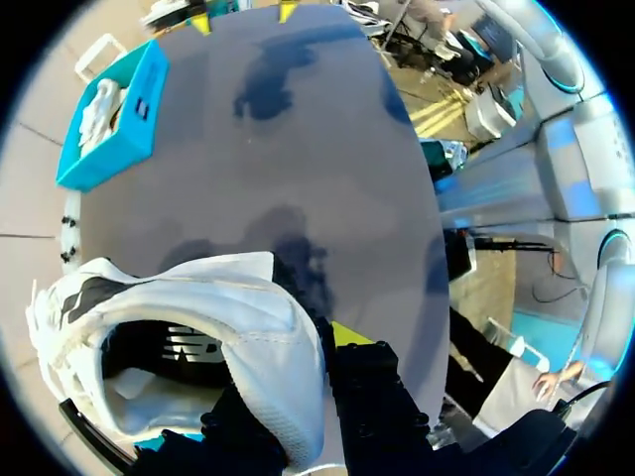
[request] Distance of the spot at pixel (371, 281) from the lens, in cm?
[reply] roughly 41.0cm
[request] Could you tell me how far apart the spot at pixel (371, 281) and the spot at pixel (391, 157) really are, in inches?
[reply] roughly 10.9in
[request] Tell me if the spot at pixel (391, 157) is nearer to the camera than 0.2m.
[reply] no
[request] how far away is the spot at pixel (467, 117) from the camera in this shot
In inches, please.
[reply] roughly 52.4in
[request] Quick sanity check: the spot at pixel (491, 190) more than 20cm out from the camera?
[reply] yes
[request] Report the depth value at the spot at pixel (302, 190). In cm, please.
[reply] roughly 39.5cm
